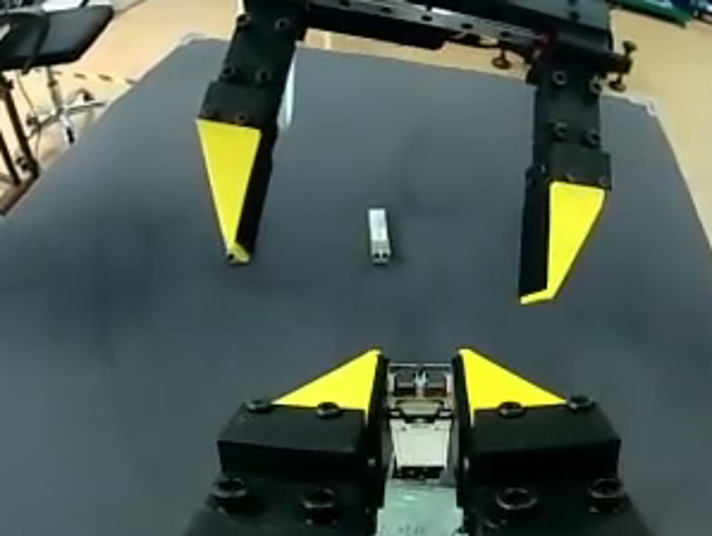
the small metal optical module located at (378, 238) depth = 0.40 m.
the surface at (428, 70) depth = 0.60 m.
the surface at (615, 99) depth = 0.58 m.
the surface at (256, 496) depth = 0.08 m.
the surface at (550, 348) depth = 0.34 m.
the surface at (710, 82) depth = 2.15 m.
